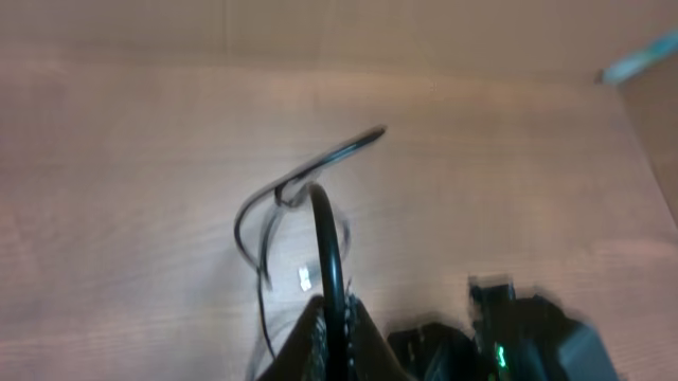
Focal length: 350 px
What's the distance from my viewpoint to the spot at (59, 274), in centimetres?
Close to 40.4 cm.
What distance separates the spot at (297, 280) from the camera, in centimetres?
Maybe 47.9 cm.
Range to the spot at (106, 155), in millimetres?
Depth: 458 mm.
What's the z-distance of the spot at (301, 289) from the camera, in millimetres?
Roughly 477 mm.
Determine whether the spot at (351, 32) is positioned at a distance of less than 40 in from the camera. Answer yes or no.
yes
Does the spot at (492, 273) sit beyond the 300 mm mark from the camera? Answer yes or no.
yes
